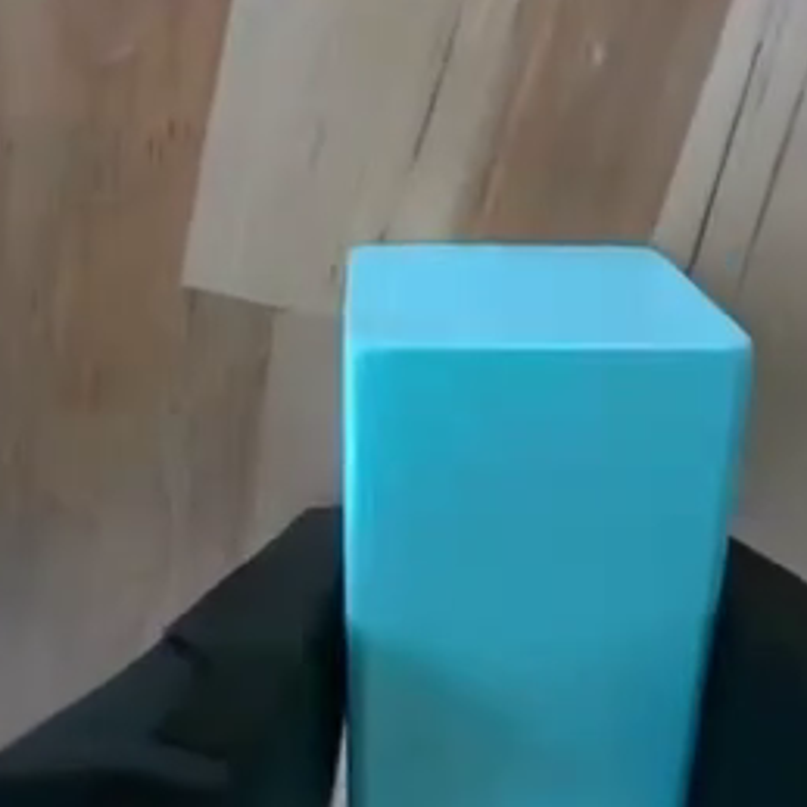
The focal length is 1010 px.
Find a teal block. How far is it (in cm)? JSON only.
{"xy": [543, 359], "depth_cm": 7.4}
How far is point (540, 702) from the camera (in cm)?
8.3
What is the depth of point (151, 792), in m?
0.042
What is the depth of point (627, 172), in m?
0.098
